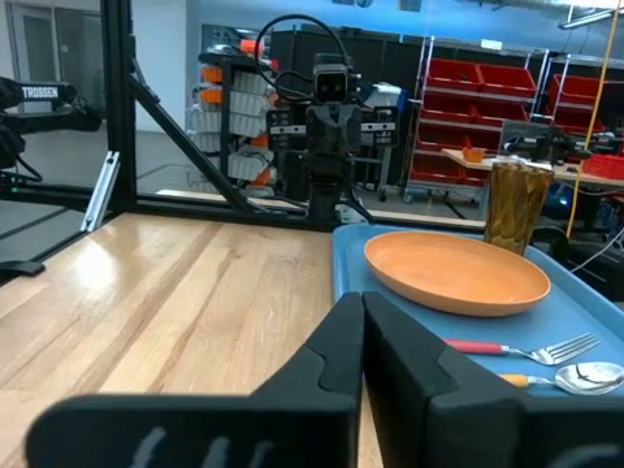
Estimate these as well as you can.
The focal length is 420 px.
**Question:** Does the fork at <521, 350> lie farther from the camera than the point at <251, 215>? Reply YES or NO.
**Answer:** NO

